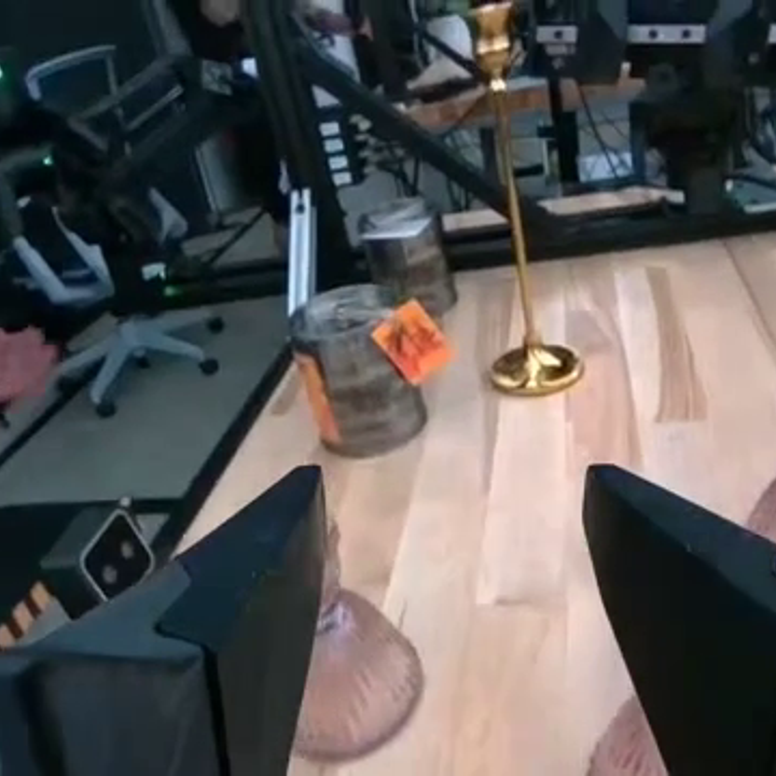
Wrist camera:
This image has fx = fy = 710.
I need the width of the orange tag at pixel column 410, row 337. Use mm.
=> 36 mm
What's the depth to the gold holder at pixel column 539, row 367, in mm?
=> 497 mm
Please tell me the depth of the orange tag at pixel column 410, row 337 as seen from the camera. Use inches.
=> 17.2 in
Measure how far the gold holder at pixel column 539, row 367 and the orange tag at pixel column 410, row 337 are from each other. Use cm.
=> 11.1 cm
